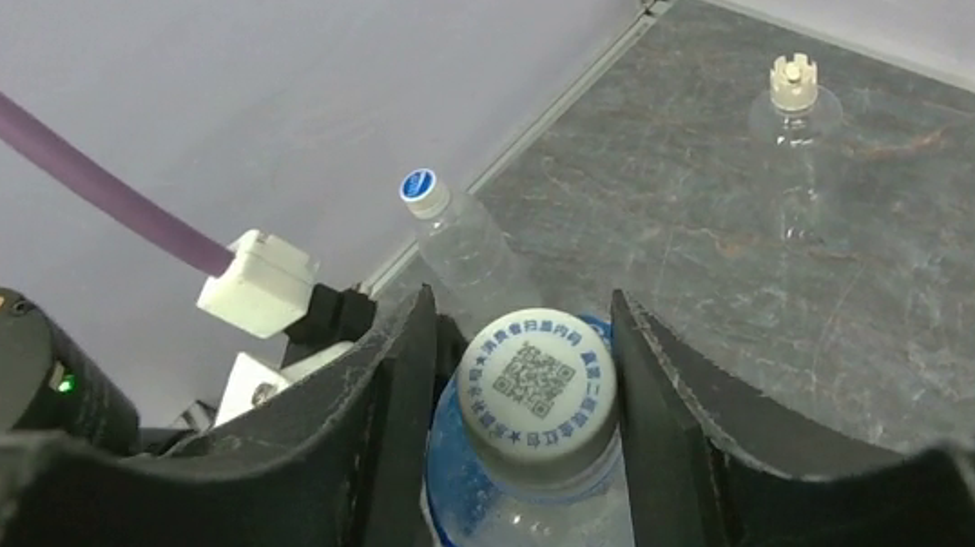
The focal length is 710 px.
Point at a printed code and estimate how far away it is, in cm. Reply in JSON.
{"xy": [531, 379], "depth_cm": 12.6}
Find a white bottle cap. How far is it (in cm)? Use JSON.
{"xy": [423, 192], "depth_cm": 50.6}
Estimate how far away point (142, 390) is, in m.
0.68
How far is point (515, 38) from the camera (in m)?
0.81
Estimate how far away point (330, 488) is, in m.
0.07
